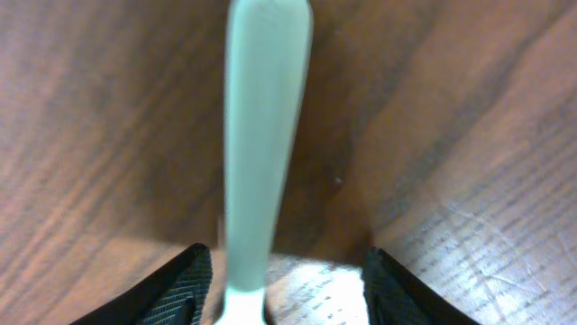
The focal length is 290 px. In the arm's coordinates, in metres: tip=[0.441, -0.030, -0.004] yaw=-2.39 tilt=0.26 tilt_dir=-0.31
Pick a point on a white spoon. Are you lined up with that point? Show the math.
White spoon: pixel (269, 36)
Going straight down, the gripper lands at: (287, 258)
Offset right in the image ≈ -0.005 m
Offset up in the image ≈ 0.071 m
Image right, in the arm's axes = (cos(yaw), sin(yaw)) = (cos(-2.39), sin(-2.39)) = (-0.731, -0.683)
Image up, in the arm's axes = (-sin(yaw), cos(yaw)) = (0.683, -0.731)
Move = offset right × image right + offset up × image up = -0.005 × (-0.731, -0.683) + 0.071 × (0.683, -0.731) = (0.052, -0.048) m
New position = tip + move = (0.441, -0.030) + (0.052, -0.048) = (0.493, -0.078) m
Distance to move = √(0.052² + (-0.048)²) = 0.071 m
Lined up (within 0.02 m)? 0.071 ≥ 0.02, so no
